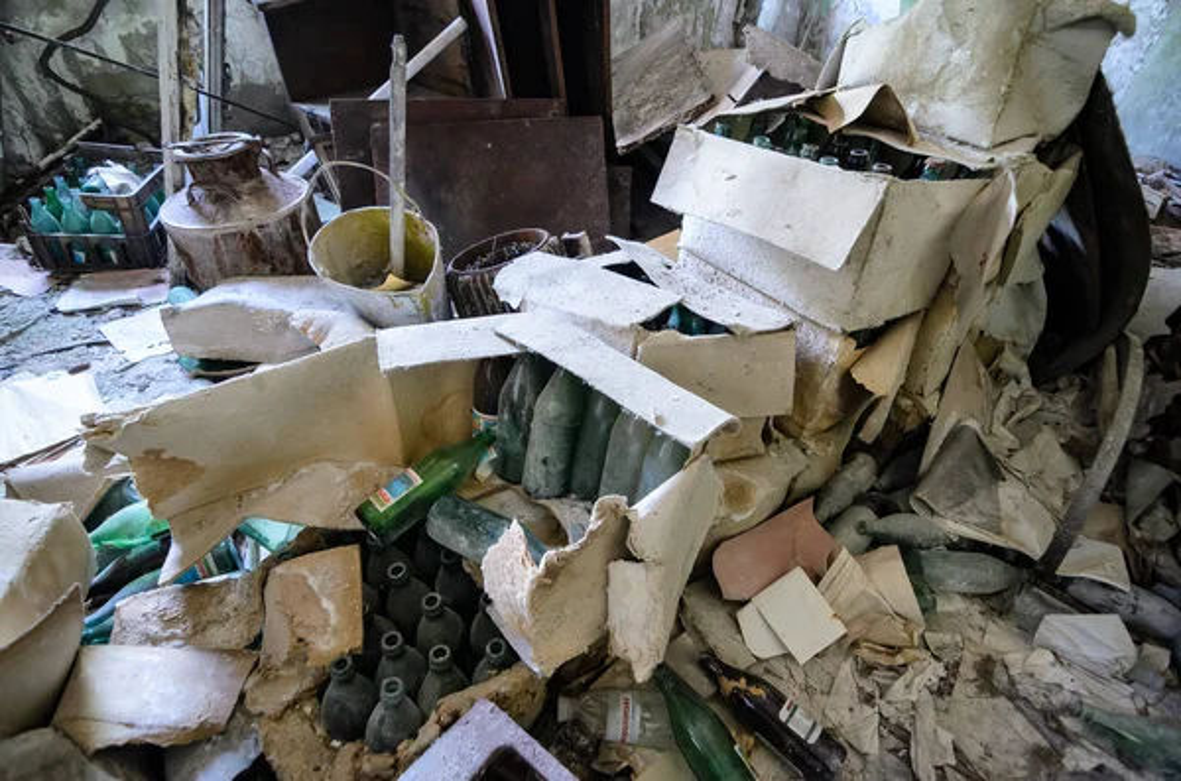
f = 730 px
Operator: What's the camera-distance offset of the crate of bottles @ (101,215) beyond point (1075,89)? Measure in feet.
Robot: 2.9 ft
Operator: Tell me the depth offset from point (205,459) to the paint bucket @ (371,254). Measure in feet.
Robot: 1.8 ft
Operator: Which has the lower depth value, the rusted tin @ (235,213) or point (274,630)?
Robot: point (274,630)
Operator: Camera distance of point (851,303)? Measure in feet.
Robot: 3.8 ft
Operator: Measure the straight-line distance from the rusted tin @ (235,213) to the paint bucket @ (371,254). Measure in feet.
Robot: 1.1 ft
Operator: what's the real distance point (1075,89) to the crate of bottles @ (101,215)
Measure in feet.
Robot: 7.9 ft
